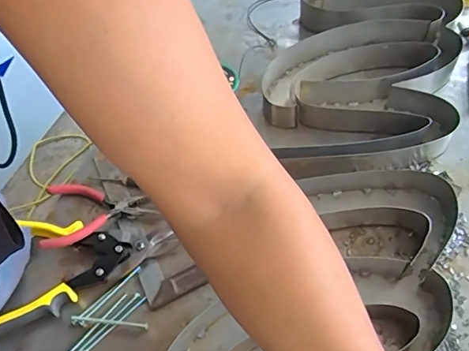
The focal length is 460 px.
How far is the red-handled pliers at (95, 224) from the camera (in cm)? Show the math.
Opposite edges: (39, 246), (154, 211)
True size across the line of sight ≈ 15.7 cm
Size in the image = √((154 - 39)² + (246 - 211)²) = 120 px
Depth = focal length · true size / size in the image = 460 · 15.7 / 120 = 60.2 cm
